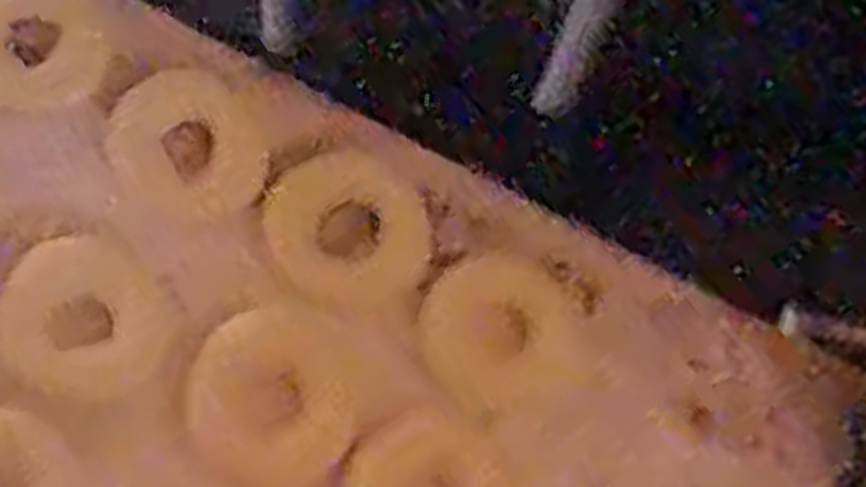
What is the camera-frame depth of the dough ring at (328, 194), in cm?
66.3
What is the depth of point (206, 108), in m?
0.654
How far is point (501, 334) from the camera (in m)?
0.647
